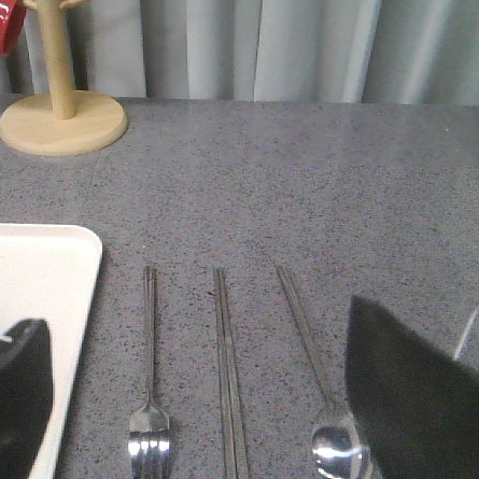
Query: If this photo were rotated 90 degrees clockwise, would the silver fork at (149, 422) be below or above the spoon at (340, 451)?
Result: above
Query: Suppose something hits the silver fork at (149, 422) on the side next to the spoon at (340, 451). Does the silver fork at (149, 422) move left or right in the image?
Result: left
